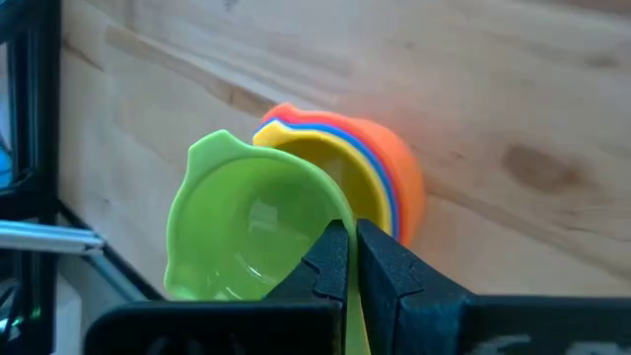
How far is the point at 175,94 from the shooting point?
26.2cm

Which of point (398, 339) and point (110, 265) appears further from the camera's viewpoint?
point (110, 265)

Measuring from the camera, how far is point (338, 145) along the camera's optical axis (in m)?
0.126

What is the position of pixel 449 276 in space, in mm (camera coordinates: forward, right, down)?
(176, 70, 54)

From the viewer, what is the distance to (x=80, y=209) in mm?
383

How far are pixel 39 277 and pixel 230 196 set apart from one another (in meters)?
0.510

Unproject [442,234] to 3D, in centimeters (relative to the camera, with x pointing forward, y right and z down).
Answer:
(17.4, 6.6, 3.0)

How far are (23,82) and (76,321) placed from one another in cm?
32.4

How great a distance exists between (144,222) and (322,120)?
0.264 meters

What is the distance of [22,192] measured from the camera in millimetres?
376

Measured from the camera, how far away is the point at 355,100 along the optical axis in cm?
18.6

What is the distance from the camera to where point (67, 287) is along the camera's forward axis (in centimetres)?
44.0

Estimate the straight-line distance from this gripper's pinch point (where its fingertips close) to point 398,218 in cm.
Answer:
2.5

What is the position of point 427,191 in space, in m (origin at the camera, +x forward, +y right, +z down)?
(0.174, 0.058, 0.007)

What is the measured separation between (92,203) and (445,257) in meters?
0.385

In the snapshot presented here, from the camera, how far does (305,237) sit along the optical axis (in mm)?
125

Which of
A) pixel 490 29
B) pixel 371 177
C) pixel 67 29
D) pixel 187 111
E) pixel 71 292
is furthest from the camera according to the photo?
pixel 71 292

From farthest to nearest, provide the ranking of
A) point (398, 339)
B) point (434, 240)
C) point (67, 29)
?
1. point (67, 29)
2. point (434, 240)
3. point (398, 339)

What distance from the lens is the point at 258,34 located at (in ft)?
0.693

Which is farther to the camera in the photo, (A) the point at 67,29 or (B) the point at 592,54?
(A) the point at 67,29

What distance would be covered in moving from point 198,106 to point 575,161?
24.2 centimetres

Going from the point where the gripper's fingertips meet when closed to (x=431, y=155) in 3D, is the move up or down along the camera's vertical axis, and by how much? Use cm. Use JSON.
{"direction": "up", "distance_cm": 3.1}

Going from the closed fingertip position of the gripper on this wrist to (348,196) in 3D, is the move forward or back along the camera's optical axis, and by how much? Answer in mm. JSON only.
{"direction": "forward", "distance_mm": 22}

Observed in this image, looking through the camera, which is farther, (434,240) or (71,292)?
(71,292)

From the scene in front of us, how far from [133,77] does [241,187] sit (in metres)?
0.234

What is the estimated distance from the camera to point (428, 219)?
17.6 cm

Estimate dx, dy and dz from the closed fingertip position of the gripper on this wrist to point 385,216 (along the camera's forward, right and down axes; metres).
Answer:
(0.011, 0.013, -0.004)
